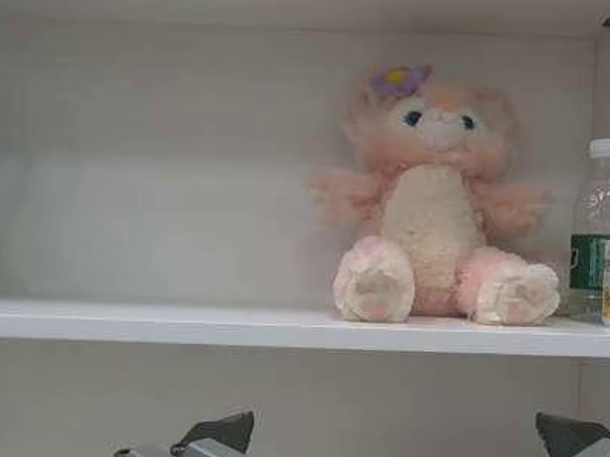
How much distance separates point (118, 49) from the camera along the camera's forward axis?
2.468 ft

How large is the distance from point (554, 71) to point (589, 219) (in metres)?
0.228

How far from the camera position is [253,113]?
734 millimetres

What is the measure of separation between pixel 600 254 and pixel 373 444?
0.347 metres

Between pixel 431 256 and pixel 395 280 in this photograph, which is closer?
pixel 395 280

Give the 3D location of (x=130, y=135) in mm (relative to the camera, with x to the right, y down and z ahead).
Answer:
(-204, -108, 747)

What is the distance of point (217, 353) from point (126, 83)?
33.9cm

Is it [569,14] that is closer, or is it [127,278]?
[569,14]

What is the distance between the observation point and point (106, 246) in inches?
29.27

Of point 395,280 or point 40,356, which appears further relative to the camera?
point 40,356

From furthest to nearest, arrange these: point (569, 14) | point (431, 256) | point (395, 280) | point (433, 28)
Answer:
point (433, 28)
point (569, 14)
point (431, 256)
point (395, 280)

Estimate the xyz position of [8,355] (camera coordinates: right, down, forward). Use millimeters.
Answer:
(-357, 155, 749)

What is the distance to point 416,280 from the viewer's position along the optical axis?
0.570 m

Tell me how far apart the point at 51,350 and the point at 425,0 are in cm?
58.8

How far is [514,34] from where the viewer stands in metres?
0.699

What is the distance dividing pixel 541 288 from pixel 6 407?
2.101 ft

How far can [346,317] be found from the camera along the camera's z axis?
51.4cm

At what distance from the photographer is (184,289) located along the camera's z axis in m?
0.731

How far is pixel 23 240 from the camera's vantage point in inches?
29.69

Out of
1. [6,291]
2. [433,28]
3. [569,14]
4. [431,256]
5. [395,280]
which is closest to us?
[395,280]

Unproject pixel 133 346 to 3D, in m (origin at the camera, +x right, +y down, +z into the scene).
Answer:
(-0.205, 0.143, 0.735)

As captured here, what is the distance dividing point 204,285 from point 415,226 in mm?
281

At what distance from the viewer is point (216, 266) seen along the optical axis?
72.9 centimetres
